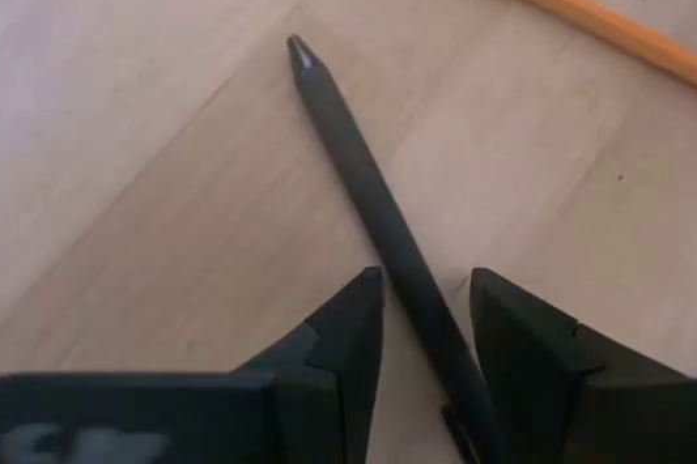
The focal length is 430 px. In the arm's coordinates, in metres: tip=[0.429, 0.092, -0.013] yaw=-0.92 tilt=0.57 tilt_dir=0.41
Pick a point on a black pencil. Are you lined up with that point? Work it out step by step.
Black pencil: pixel (413, 281)
Spot straight below the gripper: (426, 299)
Error right in the image ≈ -0.004 m
Error up in the image ≈ 0.004 m
Image right, in the arm's axes = (cos(yaw), sin(yaw)) = (cos(-0.92), sin(-0.92)) = (0.606, -0.796)
Image up, in the arm's axes = (-sin(yaw), cos(yaw)) = (0.796, 0.606)
Move = error right × image right + error up × image up = -0.004 × (0.606, -0.796) + 0.004 × (0.796, 0.606) = (0.001, 0.006) m
Goal = tip + move = (0.429, 0.092) + (0.001, 0.006) = (0.430, 0.098) m
Distance to move = √(0.001² + 0.006²) = 0.006 m
Lined up (within 0.02 m)? 0.006 < 0.02, so yes
